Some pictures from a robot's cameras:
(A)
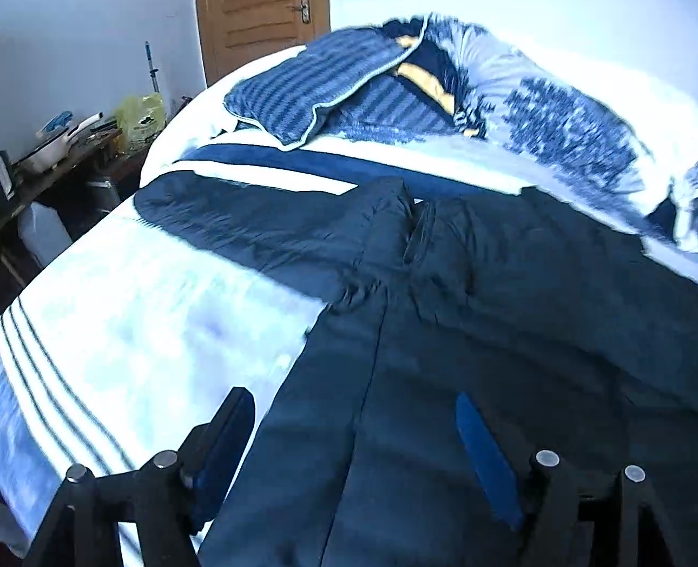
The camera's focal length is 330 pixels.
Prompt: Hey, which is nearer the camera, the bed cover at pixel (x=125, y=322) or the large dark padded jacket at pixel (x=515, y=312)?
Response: From the camera's viewpoint, the closer of the bed cover at pixel (x=125, y=322) and the large dark padded jacket at pixel (x=515, y=312) is the large dark padded jacket.

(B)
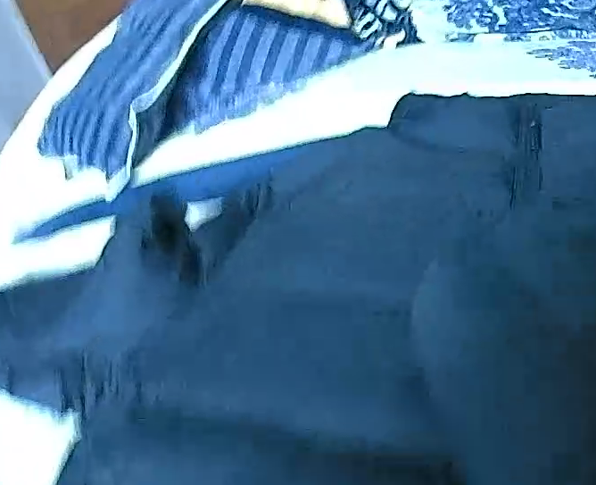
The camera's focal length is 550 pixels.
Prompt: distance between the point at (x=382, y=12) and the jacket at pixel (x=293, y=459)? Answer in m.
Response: Measured point to point, the point at (x=382, y=12) and the jacket at pixel (x=293, y=459) are 0.706 metres apart.

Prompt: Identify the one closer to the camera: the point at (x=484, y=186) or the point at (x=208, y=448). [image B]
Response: Comparing how far the point at (x=484, y=186) and the point at (x=208, y=448) are from the camera, the nearer is the point at (x=208, y=448).

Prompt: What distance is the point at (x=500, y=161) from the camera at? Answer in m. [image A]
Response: Seen from the camera, the point at (x=500, y=161) lies at a depth of 0.591 metres.

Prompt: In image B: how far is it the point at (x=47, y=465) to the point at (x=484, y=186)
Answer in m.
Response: The point at (x=47, y=465) and the point at (x=484, y=186) are 0.323 metres apart.

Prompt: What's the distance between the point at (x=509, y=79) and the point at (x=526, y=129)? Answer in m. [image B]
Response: The straight-line distance between the point at (x=509, y=79) and the point at (x=526, y=129) is 0.214 metres.

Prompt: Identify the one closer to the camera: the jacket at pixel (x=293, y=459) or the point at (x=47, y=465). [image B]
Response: Of the two, the jacket at pixel (x=293, y=459) and the point at (x=47, y=465), the one nearest the camera is the jacket at pixel (x=293, y=459).

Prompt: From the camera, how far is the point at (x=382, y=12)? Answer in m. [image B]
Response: In camera coordinates, the point at (x=382, y=12) has a depth of 0.747 metres.

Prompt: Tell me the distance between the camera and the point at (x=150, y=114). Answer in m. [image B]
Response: The camera sees the point at (x=150, y=114) at a depth of 0.772 metres.

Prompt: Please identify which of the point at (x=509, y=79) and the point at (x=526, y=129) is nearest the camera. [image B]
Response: The point at (x=509, y=79) and the point at (x=526, y=129) differ in depth, and the closer of them is the point at (x=526, y=129).

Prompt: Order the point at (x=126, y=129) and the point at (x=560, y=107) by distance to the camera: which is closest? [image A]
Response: For the point at (x=126, y=129) versus the point at (x=560, y=107), closer to the camera is the point at (x=560, y=107).

